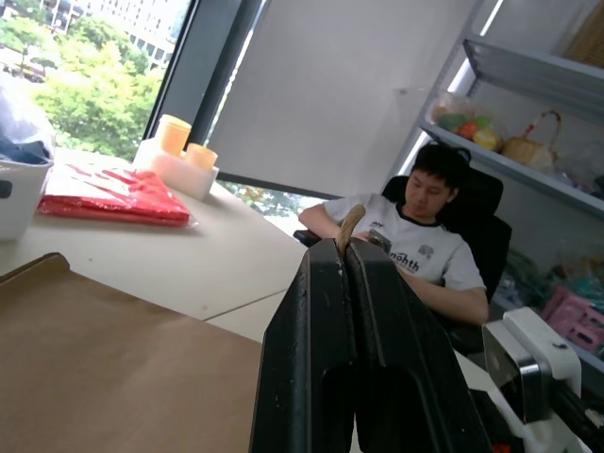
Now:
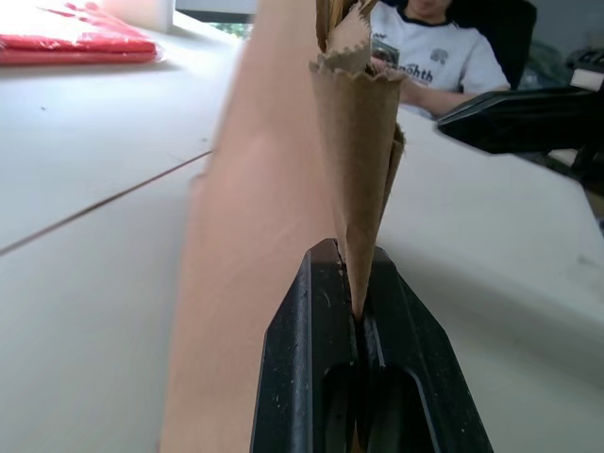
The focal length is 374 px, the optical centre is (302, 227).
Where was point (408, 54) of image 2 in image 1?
[399, 244]
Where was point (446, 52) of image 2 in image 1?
[432, 249]
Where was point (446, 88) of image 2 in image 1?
[430, 279]
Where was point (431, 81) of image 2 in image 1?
[417, 270]
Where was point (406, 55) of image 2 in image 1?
[398, 244]
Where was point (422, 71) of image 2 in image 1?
[410, 260]
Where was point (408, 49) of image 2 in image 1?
[400, 240]
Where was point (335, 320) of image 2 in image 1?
on the gripper
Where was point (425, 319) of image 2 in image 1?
on the gripper
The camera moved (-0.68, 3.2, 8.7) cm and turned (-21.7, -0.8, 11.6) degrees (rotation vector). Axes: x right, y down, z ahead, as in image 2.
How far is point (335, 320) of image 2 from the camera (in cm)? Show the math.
In image 1: it moves with the camera, so can't triangulate
Depth by eye ≈ 6.1 cm
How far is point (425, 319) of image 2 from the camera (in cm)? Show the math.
In image 1: it moves with the camera, so can't triangulate
Depth by eye ≈ 6.4 cm
